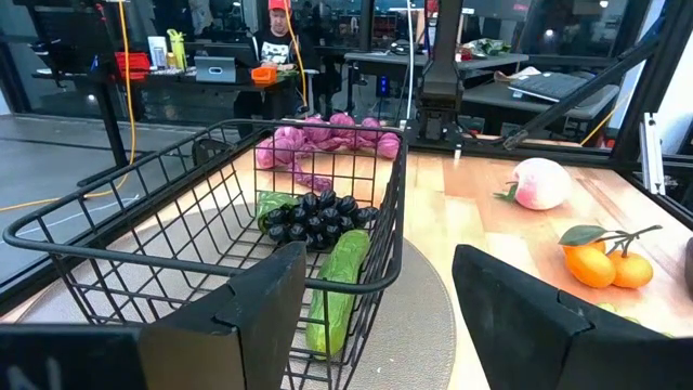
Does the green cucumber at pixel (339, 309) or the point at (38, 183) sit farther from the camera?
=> The point at (38, 183).
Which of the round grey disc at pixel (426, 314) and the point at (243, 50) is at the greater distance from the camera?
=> The point at (243, 50).
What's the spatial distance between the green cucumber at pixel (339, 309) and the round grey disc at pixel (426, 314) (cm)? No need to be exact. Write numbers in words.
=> Nine centimetres.
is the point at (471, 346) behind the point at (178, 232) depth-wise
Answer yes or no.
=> No.
